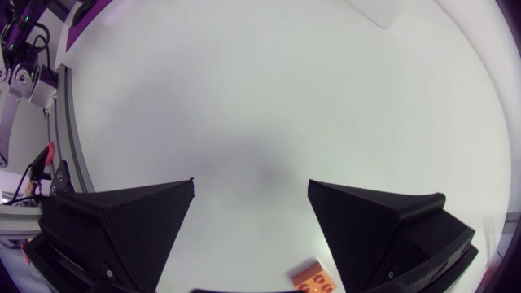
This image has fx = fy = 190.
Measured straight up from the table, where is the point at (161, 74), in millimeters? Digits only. 0
